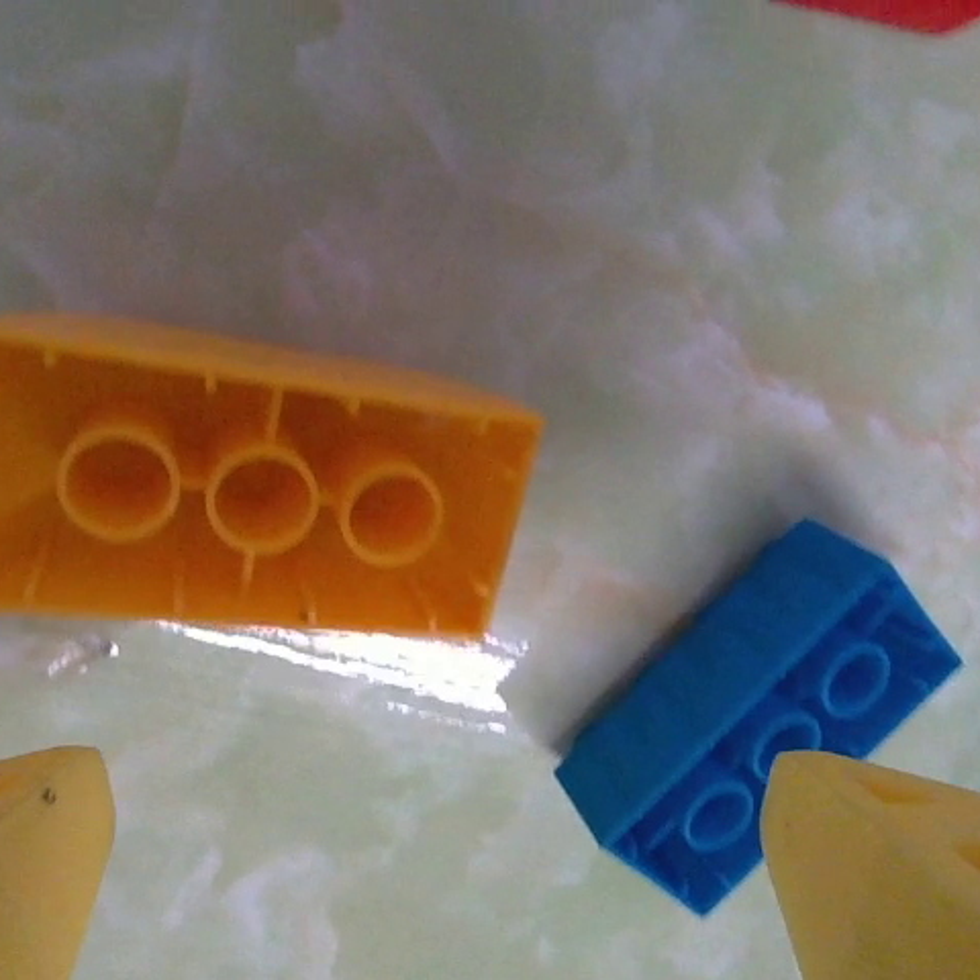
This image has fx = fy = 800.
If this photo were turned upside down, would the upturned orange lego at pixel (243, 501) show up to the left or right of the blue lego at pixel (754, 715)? right
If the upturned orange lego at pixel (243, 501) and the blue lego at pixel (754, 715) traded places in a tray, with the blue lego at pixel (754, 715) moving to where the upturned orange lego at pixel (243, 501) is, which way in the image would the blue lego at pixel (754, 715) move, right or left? left
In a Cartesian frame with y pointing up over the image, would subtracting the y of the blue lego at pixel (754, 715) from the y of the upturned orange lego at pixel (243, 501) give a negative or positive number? positive
